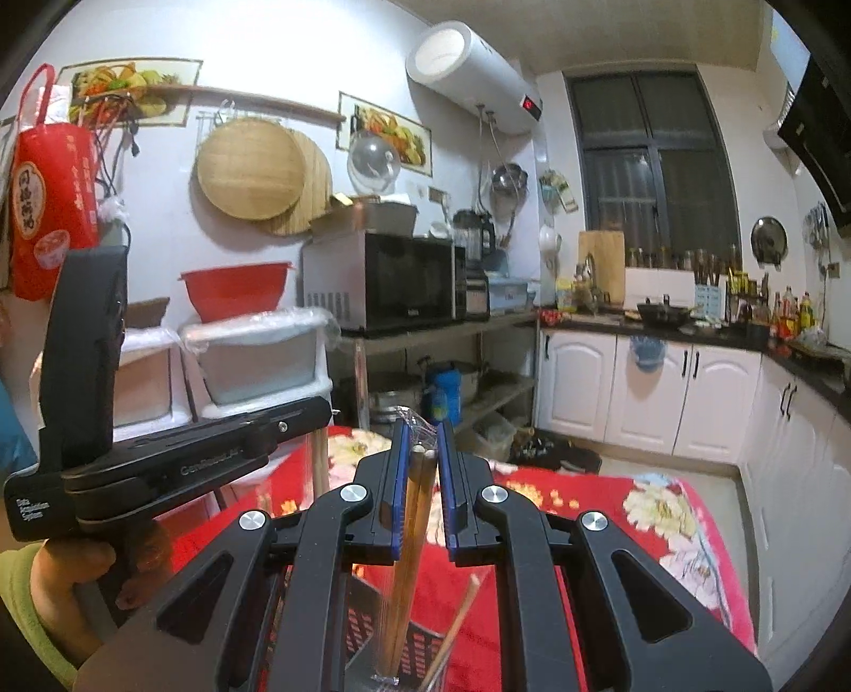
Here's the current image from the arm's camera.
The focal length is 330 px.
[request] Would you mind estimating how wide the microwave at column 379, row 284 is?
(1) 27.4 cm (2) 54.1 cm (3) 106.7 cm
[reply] (1)
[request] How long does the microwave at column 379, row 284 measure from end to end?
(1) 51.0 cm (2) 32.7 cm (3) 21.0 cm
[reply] (1)
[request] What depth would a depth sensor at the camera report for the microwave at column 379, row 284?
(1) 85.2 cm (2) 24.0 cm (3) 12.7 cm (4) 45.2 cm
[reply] (1)
